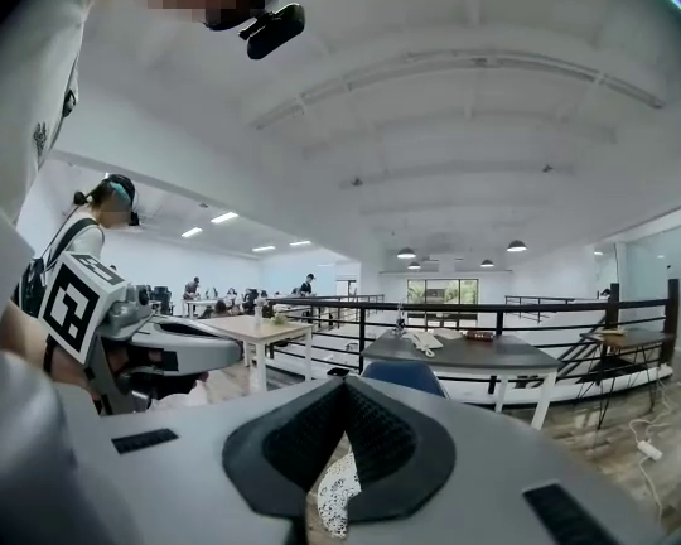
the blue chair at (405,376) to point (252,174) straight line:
3.01 m.
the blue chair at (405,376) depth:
0.75 m.
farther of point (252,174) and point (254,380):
Point (252,174).
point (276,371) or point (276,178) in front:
Point (276,371).
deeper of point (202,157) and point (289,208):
Point (289,208).
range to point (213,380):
1.96 m.
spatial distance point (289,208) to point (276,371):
2.67 m.
